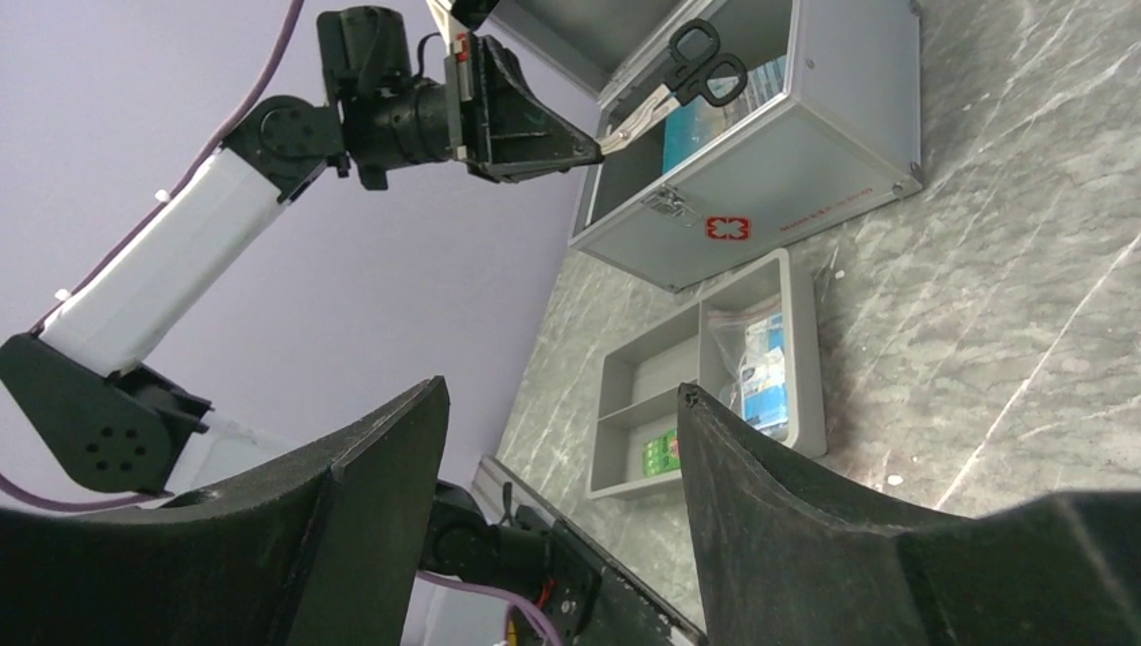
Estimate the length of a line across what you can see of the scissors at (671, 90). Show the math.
Real size ~ 10.3 cm
Opposite edges: (600, 148), (720, 52)
Size in the image = sqrt((720 - 600)**2 + (148 - 52)**2) = 154 px
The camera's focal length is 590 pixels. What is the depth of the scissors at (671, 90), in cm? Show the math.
Distance from the camera = focal length * real size / size in the image = 590 * 10.3 / 154 = 39.5 cm
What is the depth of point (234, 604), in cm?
5.9
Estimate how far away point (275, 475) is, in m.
0.085
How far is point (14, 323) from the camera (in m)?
0.636
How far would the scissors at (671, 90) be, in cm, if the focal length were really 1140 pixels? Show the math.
Distance from the camera = focal length * real size / size in the image = 1140 * 10.3 / 154 = 76.2 cm
